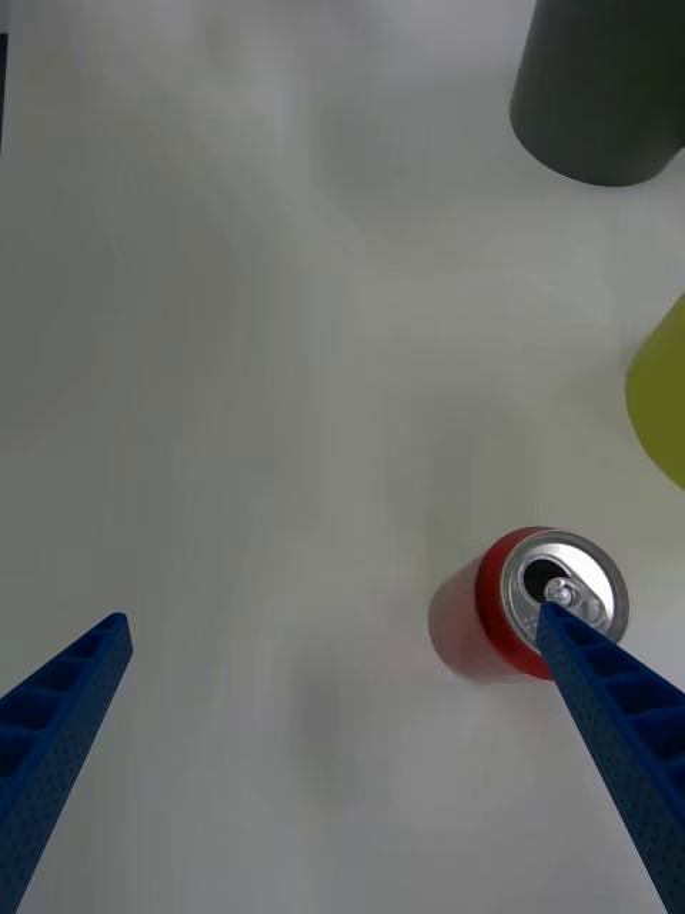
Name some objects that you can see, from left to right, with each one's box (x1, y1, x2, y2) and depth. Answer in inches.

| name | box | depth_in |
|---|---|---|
| red soda can | [428, 527, 629, 681] | 9.1 |
| dark green mug | [511, 0, 685, 186] | 16.7 |

